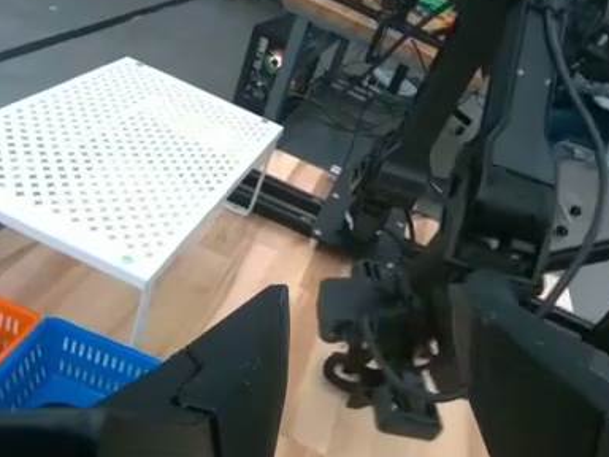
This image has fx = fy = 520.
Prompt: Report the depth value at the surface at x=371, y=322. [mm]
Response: Looks like 406 mm.

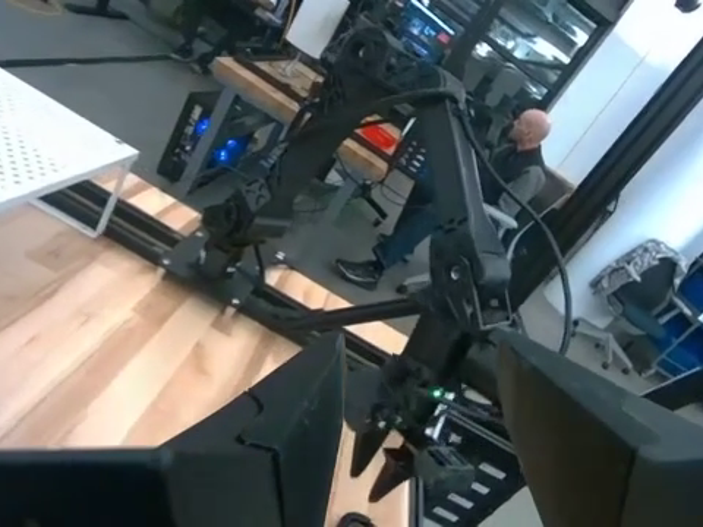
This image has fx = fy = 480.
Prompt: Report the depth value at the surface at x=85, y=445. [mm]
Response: Looks like 434 mm.

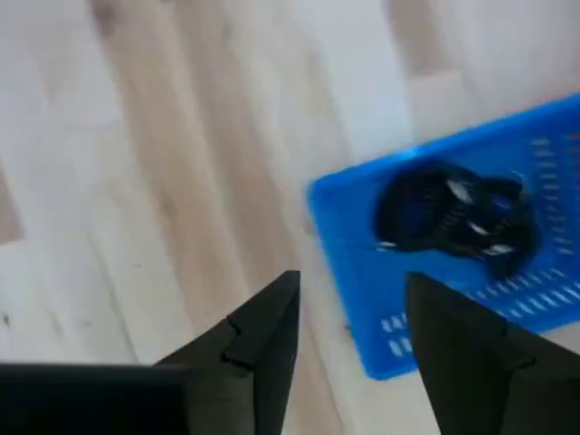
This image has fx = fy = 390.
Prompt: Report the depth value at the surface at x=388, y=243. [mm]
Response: Looks like 243 mm.

